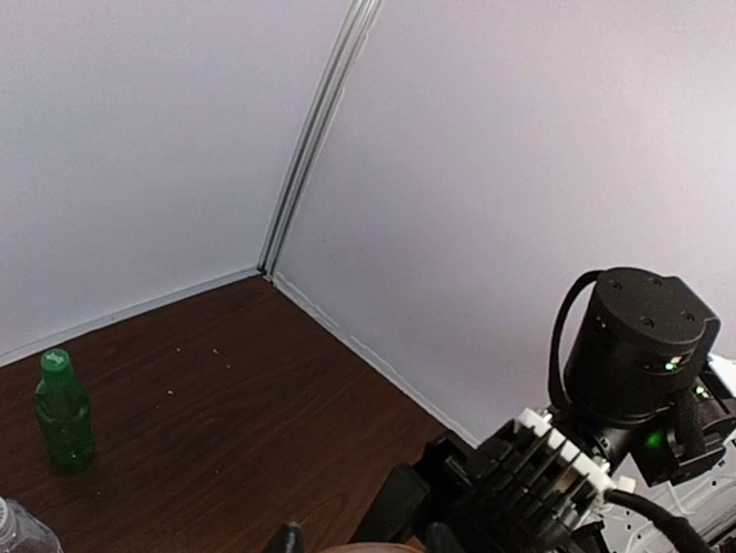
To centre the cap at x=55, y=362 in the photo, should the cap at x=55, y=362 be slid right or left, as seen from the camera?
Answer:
right
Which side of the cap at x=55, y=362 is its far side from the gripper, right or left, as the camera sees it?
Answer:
left
